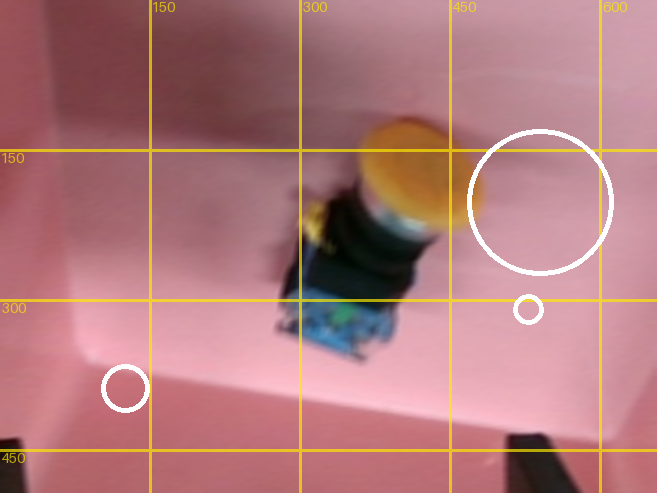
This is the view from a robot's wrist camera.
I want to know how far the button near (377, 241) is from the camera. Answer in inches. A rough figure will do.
Approximately 9 inches.
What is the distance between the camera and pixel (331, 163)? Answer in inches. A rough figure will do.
Approximately 10 inches.
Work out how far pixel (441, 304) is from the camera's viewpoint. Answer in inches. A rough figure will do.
Approximately 12 inches.
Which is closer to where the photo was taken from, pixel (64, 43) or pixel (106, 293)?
Pixel (64, 43).
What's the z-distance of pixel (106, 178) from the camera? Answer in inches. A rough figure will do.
Approximately 11 inches.
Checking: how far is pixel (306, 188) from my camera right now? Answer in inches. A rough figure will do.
Approximately 10 inches.
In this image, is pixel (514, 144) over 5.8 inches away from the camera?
Yes.
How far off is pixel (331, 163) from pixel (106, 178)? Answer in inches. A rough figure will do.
Approximately 3 inches.
